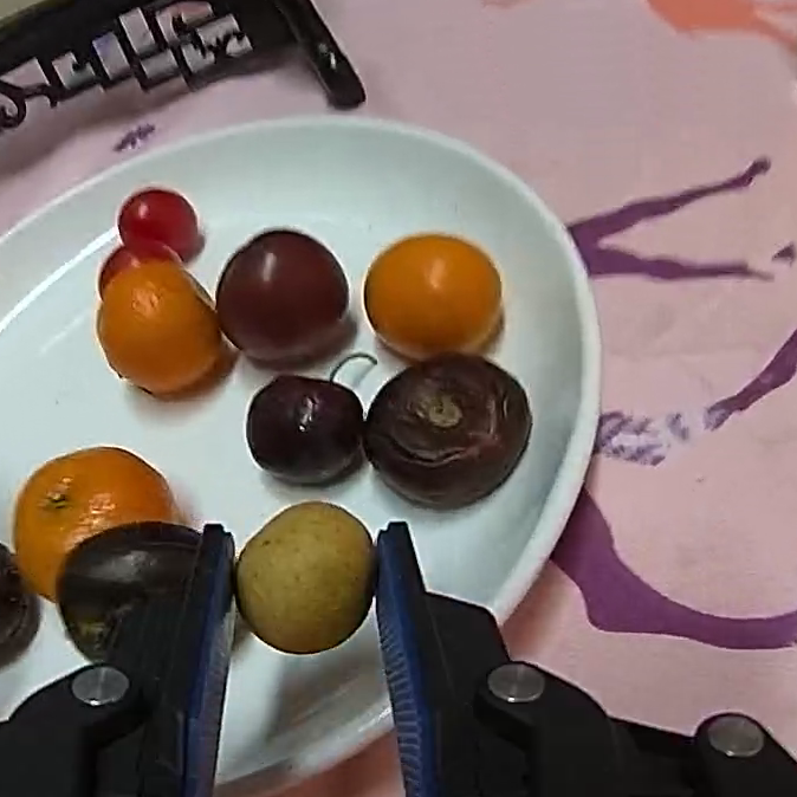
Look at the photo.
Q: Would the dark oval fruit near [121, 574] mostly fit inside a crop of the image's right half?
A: No
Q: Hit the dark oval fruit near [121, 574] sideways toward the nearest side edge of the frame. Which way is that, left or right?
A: Left
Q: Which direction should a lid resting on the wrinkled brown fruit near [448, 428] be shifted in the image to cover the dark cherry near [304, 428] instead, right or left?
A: Left
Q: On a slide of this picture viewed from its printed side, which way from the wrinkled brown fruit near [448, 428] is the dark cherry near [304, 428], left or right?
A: Left
